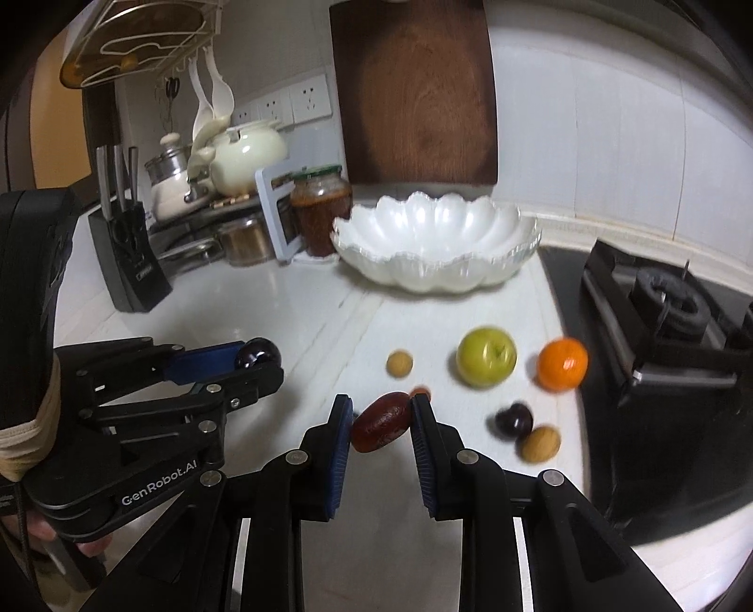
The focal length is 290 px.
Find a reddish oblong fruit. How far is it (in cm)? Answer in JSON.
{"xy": [379, 420], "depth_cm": 10.9}
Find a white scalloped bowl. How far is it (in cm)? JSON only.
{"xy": [438, 278], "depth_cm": 28.9}
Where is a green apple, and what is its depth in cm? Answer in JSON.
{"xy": [486, 355], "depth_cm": 20.0}
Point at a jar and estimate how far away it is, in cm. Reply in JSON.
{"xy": [323, 213], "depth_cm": 41.5}
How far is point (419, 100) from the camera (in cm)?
36.6
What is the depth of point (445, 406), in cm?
21.5
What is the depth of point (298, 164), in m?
0.462
